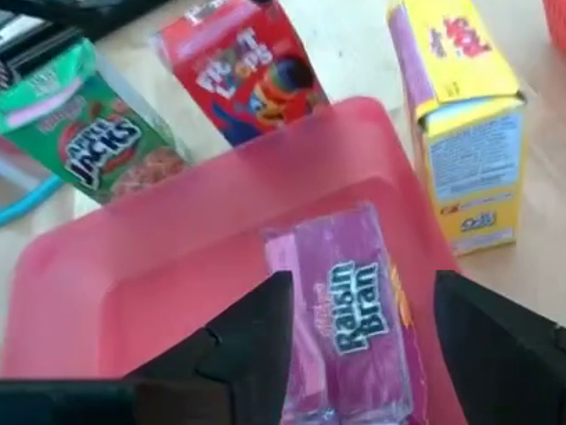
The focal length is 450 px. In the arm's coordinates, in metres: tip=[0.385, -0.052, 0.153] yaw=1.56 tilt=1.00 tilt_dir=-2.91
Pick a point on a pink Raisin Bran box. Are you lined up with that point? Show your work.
Pink Raisin Bran box: pixel (354, 409)
Spot straight below the gripper: (391, 332)
Offset right in the picture: about -0.013 m
Offset up in the picture: about -0.021 m
Picture right, in the arm's axes = (cos(yaw), sin(yaw)) = (cos(1.56), sin(1.56)) = (0.011, 1.000)
Picture up, in the arm's axes = (-sin(yaw), cos(yaw)) = (-1.000, 0.011)
Move = offset right * picture right + offset up * picture up = -0.013 * (0.011, 1.000) + (-0.021) * (-1.000, 0.011) = (0.021, -0.013) m
New position = tip + move = (0.385, -0.052) + (0.021, -0.013) = (0.406, -0.065) m
Length of the move = sqrt(0.021^2 + (-0.013)^2) = 0.025 m
Lined up (within 0.02 m)? 0.025 >= 0.02, so no
